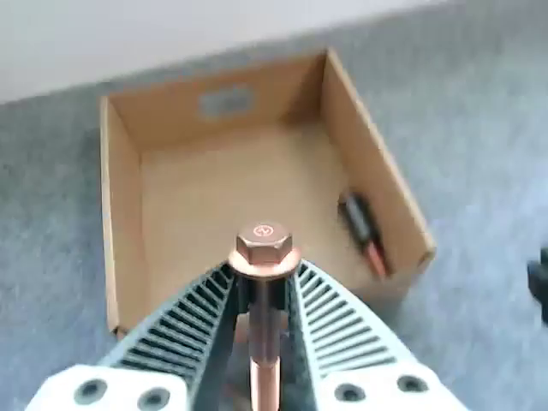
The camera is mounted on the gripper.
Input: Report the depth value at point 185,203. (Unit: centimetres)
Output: The camera's distance to point 185,203 comes out to 30.5 cm.
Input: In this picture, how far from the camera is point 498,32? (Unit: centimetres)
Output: Point 498,32 lies at roughly 46.6 cm from the camera.
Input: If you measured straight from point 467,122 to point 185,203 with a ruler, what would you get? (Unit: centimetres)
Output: The 3D distance between point 467,122 and point 185,203 comes to 27.9 cm.
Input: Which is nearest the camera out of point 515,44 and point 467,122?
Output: Between point 515,44 and point 467,122, the one closer to the camera is point 467,122.
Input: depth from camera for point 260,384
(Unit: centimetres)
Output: The estimated depth of point 260,384 from the camera is 14.2 cm.
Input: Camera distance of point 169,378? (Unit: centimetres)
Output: The image puts point 169,378 at a depth of 7.3 cm.
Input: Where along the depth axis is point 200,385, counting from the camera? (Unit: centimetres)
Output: Looking through the camera, point 200,385 is about 7.8 cm away.
